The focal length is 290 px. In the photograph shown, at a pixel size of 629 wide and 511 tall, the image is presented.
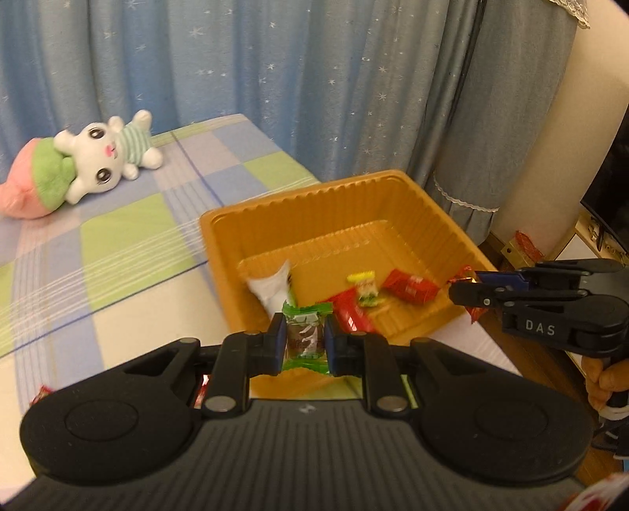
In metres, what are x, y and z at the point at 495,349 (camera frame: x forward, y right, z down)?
(0.276, 0.219, 0.116)

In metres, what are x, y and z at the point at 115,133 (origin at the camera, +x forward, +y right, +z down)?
(0.390, -0.322, -0.196)

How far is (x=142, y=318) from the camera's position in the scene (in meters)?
0.280

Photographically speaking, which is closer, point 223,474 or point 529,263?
point 223,474

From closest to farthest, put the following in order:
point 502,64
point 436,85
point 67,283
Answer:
point 67,283, point 502,64, point 436,85

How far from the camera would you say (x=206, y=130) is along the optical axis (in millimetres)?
572

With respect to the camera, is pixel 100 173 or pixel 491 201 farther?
pixel 491 201

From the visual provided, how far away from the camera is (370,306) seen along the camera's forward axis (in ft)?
1.006

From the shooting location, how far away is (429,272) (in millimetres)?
348

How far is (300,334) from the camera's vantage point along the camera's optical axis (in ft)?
0.464

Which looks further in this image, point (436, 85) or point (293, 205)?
point (436, 85)

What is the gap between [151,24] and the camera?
44.9cm

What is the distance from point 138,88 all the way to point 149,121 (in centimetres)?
23.4

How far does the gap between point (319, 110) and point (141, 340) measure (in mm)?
793

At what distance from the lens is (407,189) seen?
1.200ft

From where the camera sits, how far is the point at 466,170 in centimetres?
103.0

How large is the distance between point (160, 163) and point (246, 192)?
0.184 m

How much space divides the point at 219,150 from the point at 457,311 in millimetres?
474

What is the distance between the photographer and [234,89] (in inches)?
24.76

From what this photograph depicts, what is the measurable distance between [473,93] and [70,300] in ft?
4.146

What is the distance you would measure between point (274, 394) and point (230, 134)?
0.521m

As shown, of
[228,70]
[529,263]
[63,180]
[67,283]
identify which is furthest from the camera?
[529,263]

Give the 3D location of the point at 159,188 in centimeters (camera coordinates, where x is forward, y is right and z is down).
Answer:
(42.8, -23.8, -9.9)
